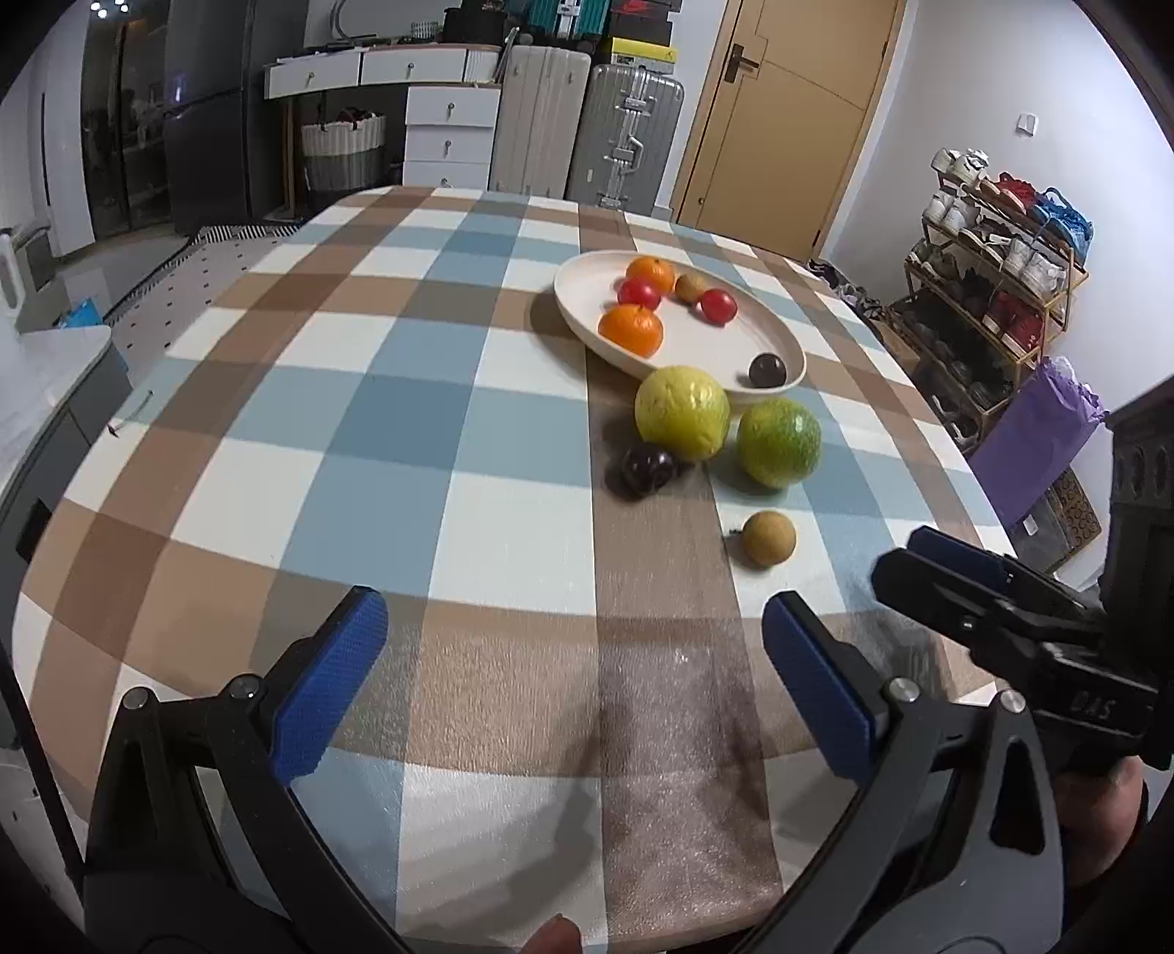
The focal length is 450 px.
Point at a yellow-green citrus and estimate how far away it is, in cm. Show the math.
Pixel: (683, 413)
Opposite edges: (638, 389), (728, 433)
Size in the image = sqrt((728 - 638)**2 + (433 - 389)**2) = 100 px
Real size ~ 4.9 cm
Depth = focal length * real size / size in the image = 450 * 4.9 / 100 = 22.1 cm
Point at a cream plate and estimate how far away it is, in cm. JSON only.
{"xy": [588, 335], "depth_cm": 26.7}
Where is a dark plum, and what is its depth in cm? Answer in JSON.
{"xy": [646, 470], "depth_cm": 20.8}
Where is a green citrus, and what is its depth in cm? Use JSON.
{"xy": [780, 442], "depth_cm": 21.0}
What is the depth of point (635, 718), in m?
0.145
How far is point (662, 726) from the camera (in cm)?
14.4
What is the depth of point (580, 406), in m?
0.257
